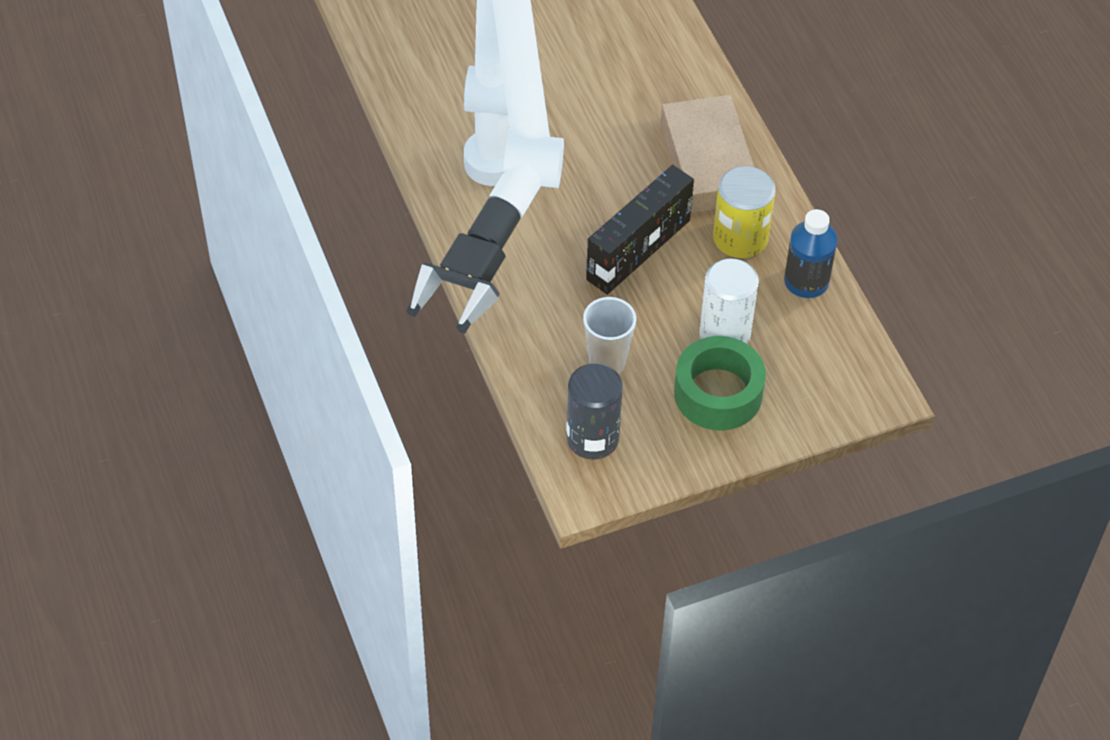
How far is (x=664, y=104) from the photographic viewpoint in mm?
3066

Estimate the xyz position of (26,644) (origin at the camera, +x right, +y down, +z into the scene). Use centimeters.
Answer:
(-79.8, 41.5, 337.0)

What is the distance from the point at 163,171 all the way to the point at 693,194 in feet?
4.213

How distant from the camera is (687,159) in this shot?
3.010m

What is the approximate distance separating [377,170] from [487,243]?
1349 millimetres

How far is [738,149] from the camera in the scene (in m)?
3.021

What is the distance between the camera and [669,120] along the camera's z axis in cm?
304.9

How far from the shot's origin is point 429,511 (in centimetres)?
351.5

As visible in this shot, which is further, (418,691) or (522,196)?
(418,691)

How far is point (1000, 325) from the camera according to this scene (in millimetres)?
3742

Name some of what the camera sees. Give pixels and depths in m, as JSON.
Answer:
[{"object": "box", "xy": [704, 144], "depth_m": 3.026}, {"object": "bottle", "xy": [811, 256], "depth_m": 2.854}]

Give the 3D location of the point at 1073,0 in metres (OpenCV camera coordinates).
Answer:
(0.971, -0.693, 4.183)

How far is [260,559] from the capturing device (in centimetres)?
346.1

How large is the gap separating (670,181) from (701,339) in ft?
0.760

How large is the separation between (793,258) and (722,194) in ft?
0.403

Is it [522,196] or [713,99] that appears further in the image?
[713,99]

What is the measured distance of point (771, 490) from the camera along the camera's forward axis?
3547 millimetres

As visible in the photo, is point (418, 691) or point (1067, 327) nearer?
point (418, 691)
